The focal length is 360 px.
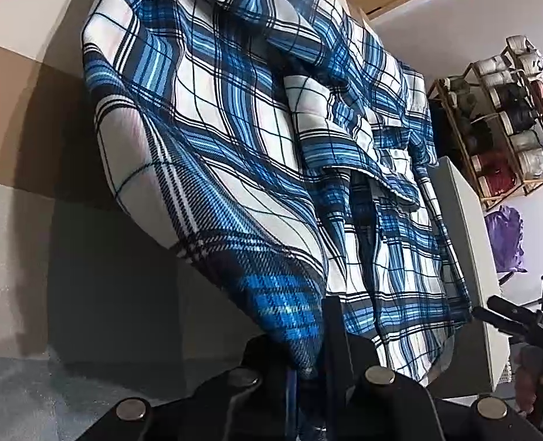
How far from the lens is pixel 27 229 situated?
124 mm

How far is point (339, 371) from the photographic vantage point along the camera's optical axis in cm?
8.6

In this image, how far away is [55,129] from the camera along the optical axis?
143 millimetres

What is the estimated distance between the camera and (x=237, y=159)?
0.719 ft

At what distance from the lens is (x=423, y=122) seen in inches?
19.89

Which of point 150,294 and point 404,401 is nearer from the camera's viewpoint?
point 404,401

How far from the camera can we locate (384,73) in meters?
0.444

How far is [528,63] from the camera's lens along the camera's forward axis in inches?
43.91

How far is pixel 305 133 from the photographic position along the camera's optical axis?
0.915ft

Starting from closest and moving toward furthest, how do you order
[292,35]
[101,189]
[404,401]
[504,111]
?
[404,401] → [101,189] → [292,35] → [504,111]

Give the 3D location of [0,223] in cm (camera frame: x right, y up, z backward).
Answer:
(-10.9, -0.1, -11.5)

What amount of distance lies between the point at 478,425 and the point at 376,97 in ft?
1.436

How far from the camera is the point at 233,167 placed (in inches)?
8.39

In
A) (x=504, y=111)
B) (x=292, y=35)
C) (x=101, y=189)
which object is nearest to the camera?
(x=101, y=189)

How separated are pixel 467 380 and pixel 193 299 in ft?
1.596

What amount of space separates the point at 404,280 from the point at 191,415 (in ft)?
1.075

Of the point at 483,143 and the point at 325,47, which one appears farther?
the point at 483,143

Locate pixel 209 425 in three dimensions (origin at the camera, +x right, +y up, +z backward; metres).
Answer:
(-0.014, -0.042, -0.065)

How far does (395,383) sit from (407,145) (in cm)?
40.0

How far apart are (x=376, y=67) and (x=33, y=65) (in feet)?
1.361

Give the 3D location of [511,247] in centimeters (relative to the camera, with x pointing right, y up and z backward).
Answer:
(88.2, -10.2, -112.1)

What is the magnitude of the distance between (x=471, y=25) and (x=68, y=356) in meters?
2.138

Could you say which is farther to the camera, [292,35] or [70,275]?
[292,35]
